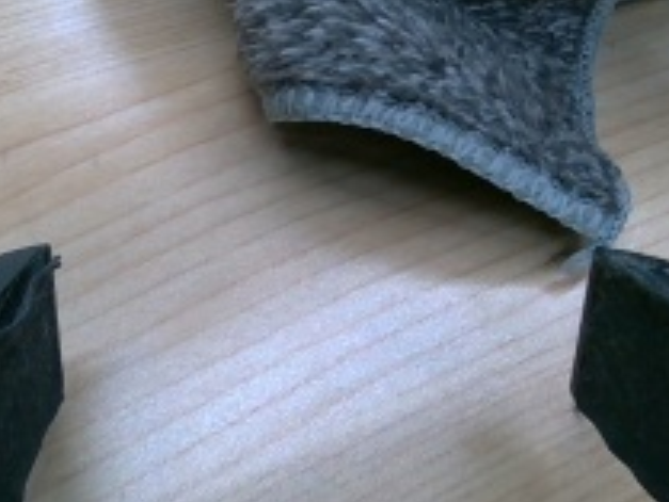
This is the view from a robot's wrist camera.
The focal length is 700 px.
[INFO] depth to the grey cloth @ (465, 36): 135 millimetres
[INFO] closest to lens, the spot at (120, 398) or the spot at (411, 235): The spot at (120, 398)
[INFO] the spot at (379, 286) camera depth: 124 millimetres
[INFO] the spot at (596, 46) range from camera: 160 millimetres
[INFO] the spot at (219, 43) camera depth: 150 millimetres
